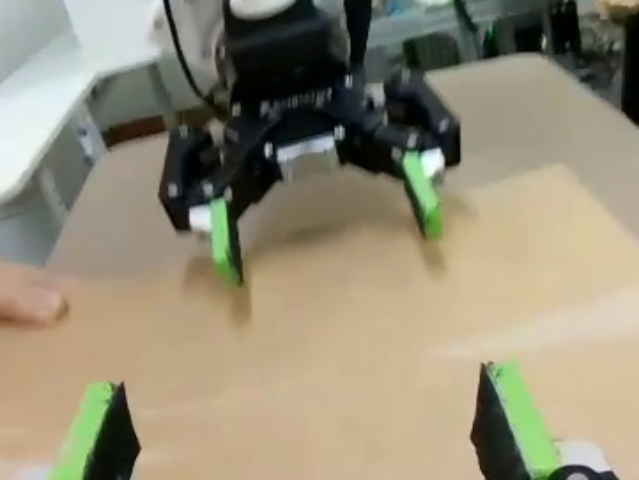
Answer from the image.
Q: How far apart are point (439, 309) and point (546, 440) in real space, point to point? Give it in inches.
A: 6.2
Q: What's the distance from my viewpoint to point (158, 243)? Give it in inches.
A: 22.6
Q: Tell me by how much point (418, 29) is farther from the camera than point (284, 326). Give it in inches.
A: 49.7
